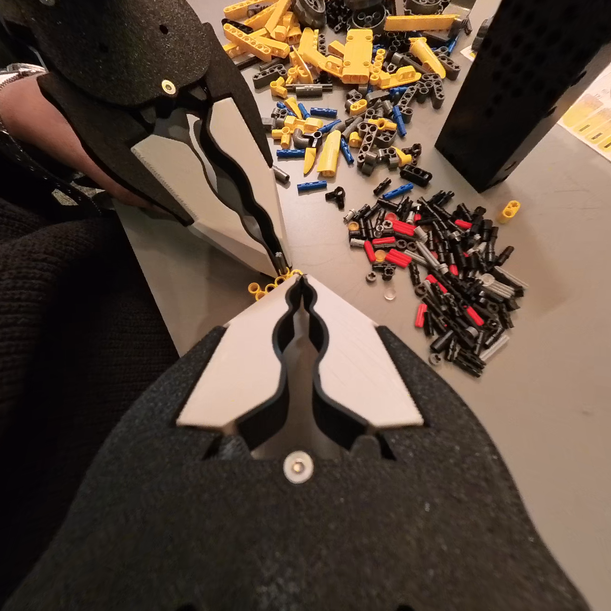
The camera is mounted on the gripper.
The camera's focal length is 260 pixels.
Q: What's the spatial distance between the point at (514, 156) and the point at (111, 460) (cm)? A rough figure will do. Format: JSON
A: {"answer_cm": 25}
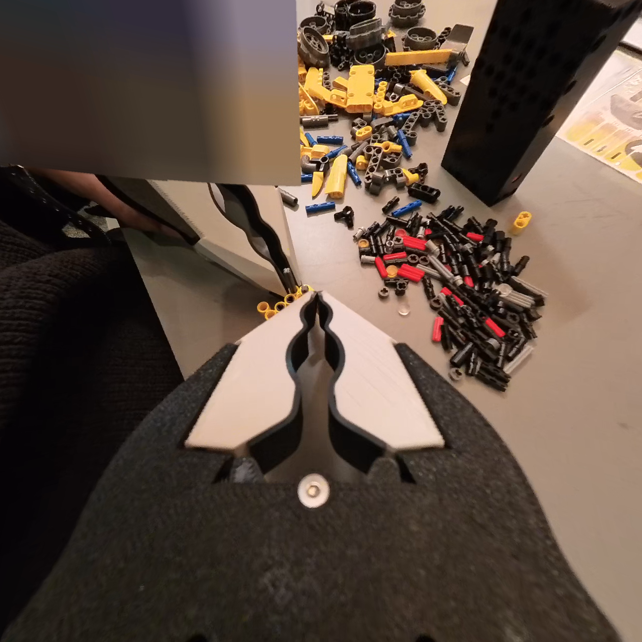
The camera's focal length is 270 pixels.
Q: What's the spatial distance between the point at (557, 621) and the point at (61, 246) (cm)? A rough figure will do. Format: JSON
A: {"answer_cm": 33}
